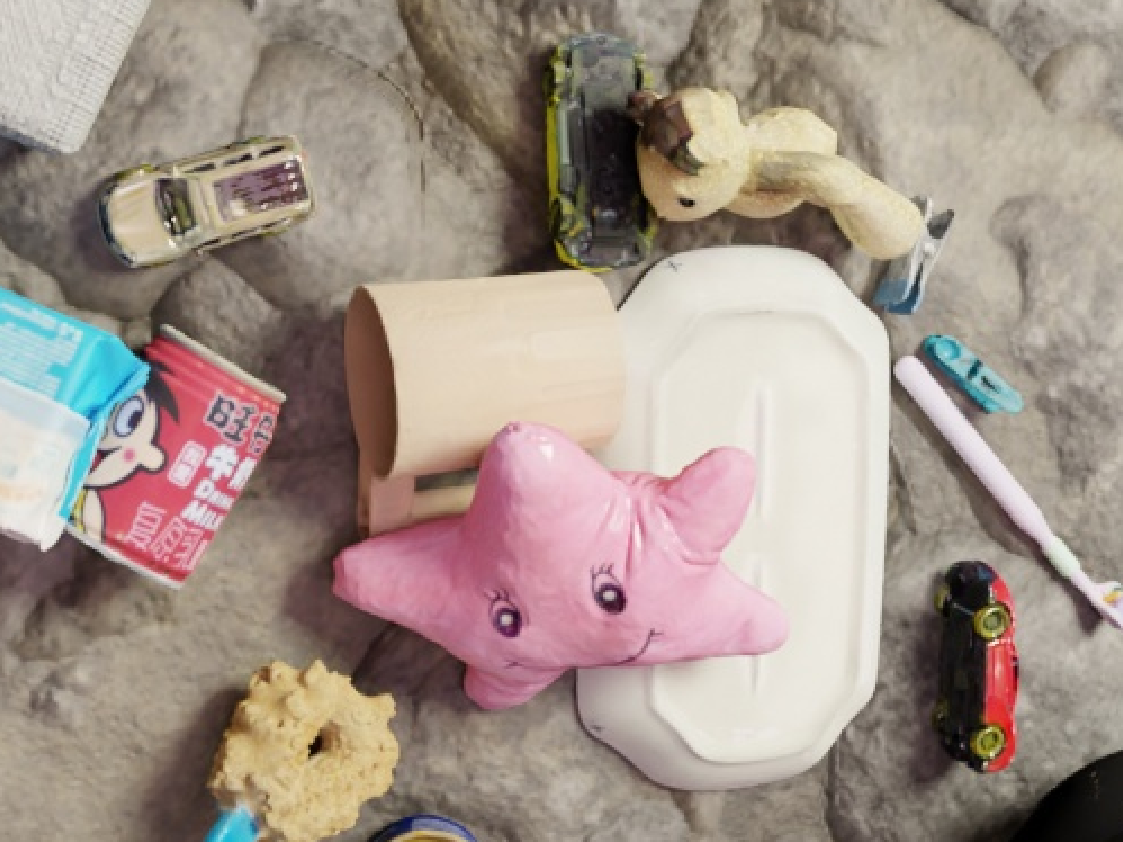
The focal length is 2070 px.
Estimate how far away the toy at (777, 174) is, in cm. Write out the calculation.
Opposite edges: (636, 160), (922, 213)
Physical span ≈ 12.9 cm
Span in pixels = √((922 − 636)² + (213 − 160)²) = 291 px
Distance = focal length × physical span ÷ span in pixels = 2070 × 12.9 ÷ 291 = 91.8 cm
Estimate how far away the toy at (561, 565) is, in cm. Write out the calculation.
Opposite edges: (333, 589), (754, 499)
Physical span ≈ 18.6 cm
Span in pixels = √((754 − 333)² + (589 − 499)²) = 431 px
Distance = focal length × physical span ÷ span in pixels = 2070 × 18.6 ÷ 431 = 89.3 cm
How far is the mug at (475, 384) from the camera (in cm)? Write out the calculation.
Opposite edges: (347, 394), (625, 394)
Physical span ≈ 12.2 cm
Span in pixels = 625 − 347 = 278 px
Distance = focal length × physical span ÷ span in pixels = 2070 × 12.2 ÷ 278 = 90.8 cm
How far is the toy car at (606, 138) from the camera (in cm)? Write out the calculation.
Opposite edges: (593, 33), (604, 272)
Physical span ≈ 10.6 cm
Span in pixels = √((604 − 593)² + (272 − 33)²) = 239 px
Distance = focal length × physical span ÷ span in pixels = 2070 × 10.6 ÷ 239 = 91.8 cm
